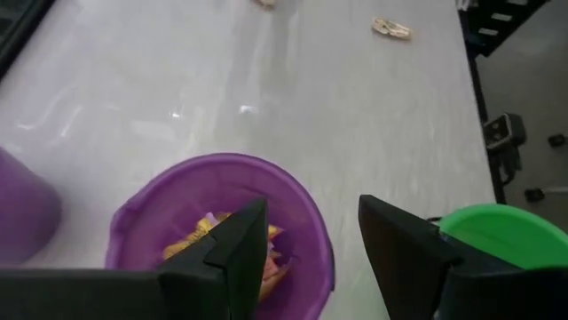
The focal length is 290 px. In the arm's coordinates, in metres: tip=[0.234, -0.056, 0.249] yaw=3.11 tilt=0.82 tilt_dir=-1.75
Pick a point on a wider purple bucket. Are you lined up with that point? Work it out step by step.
Wider purple bucket: at (214, 182)
Going straight down, the gripper lands at: (263, 275)
Gap right in the image ~ -0.055 m
Gap up in the image ~ 0.071 m
Image right, in the arm's axes = (cos(yaw), sin(yaw)) = (cos(3.11), sin(3.11)) = (-1.000, 0.032)
Image up, in the arm's axes = (-sin(yaw), cos(yaw)) = (-0.032, -1.000)
Move = gap right * image right + gap up * image up = -0.055 * (-1.000, 0.032) + 0.071 * (-0.032, -1.000) = (0.053, -0.073) m
Target = tip + move = (0.234, -0.056) + (0.053, -0.073) = (0.287, -0.129) m
Distance to move = sqrt(0.053**2 + (-0.073)**2) = 0.090 m
Lined up (within 0.02 m)? 0.090 >= 0.02, so no
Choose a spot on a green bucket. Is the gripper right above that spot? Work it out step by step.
Green bucket: at (498, 228)
Going straight down, the gripper lands at: (263, 275)
Gap right in the image ~ 0.208 m
Gap up in the image ~ 0.032 m
Image right, in the arm's axes = (cos(yaw), sin(yaw)) = (cos(3.11), sin(3.11)) = (-1.000, 0.032)
Image up, in the arm's axes = (-sin(yaw), cos(yaw)) = (-0.032, -1.000)
Move = gap right * image right + gap up * image up = 0.208 * (-1.000, 0.032) + 0.032 * (-0.032, -1.000) = (-0.209, -0.025) m
Target = tip + move = (0.234, -0.056) + (-0.209, -0.025) = (0.025, -0.081) m
Distance to move = sqrt((-0.209)**2 + (-0.025)**2) = 0.210 m
Lined up (within 0.02 m)? 0.210 >= 0.02, so no
